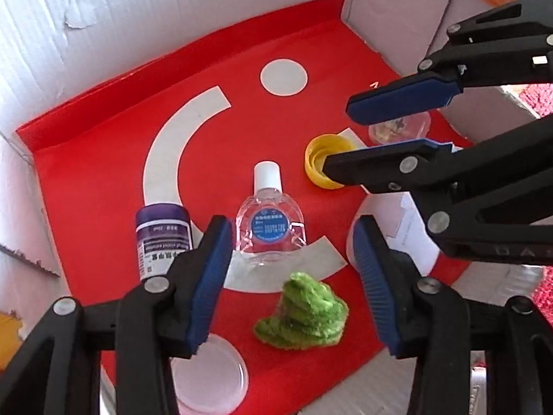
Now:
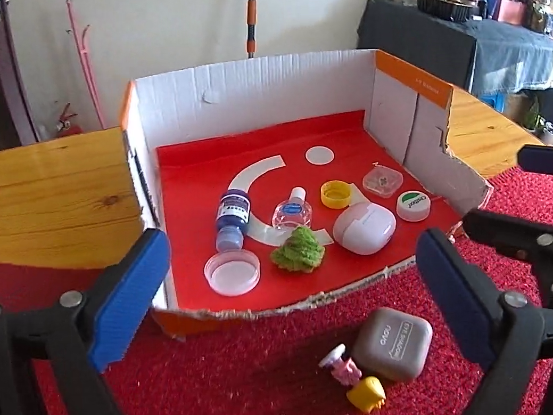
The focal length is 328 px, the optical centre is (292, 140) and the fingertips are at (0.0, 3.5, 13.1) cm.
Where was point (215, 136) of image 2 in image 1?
[106, 80]
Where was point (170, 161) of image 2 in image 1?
[45, 141]
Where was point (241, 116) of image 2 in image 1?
[144, 35]
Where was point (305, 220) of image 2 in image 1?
[295, 241]
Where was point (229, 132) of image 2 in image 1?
[128, 67]
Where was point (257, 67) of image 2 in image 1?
out of view
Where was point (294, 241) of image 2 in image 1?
[298, 315]
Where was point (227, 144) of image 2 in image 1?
[128, 87]
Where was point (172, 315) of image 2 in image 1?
out of view
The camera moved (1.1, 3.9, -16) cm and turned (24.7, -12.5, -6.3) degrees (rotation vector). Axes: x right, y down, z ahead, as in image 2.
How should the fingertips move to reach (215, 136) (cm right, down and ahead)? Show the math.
Same point in image 1: (106, 80)
Lens distortion: too large to triangulate
Depth: about 35.8 cm
Right of the camera: about -8.6 cm
Down from the camera: about -0.4 cm
From the fingertips = (right, down, depth) - fingertips = (-8.6, -0.4, 35.8) - (0.0, 3.5, 13.1) = (-8.6, -3.9, 22.7) cm
Between the fingers? no
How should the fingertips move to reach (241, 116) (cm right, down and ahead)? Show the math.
Same point in image 1: (144, 35)
Lens distortion: too large to triangulate
Depth: about 36.0 cm
Right of the camera = (x - centre x) * depth / focal length = (241 - 292) * 36.0 / 328 = -5.6 cm
Down from the camera = (y - centre y) * depth / focal length = (116 - 140) * 36.0 / 328 = -2.6 cm
From the fingertips = (right, down, depth) - fingertips = (-5.6, -2.6, 36.0) - (0.0, 3.5, 13.1) = (-5.6, -6.1, 22.9) cm
Between the fingers? no
